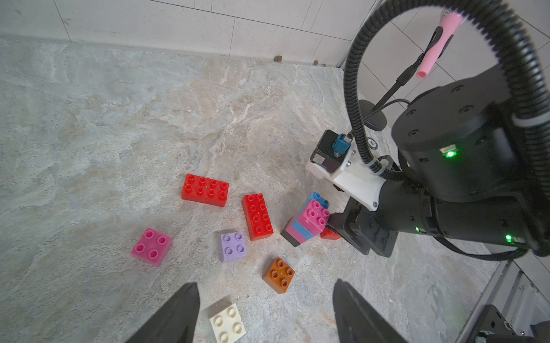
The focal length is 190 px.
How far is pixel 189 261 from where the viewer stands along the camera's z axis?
0.241 meters

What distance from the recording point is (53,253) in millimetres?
202

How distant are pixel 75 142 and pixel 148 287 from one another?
21.2 cm

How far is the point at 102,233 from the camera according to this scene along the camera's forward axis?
22.5 centimetres

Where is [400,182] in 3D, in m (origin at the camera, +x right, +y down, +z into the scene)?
(0.144, 0.003, 0.208)

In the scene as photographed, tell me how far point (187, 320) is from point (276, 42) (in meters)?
0.641

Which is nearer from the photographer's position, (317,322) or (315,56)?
(317,322)

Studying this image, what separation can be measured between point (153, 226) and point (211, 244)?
7.5 centimetres

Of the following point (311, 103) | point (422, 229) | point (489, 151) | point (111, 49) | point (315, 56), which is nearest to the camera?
point (489, 151)

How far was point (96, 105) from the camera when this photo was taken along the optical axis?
299 millimetres

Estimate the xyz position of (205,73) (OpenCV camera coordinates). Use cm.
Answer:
(-13.6, -21.9, 42.3)

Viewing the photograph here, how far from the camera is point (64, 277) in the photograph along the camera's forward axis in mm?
196

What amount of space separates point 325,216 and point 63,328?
28.8 cm

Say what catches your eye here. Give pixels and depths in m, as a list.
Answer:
- table (119,124): 0.297 m

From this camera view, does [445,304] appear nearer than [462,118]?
No

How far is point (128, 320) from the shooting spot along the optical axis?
19.6 centimetres

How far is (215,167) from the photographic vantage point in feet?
1.045

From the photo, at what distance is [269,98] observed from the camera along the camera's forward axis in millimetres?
458
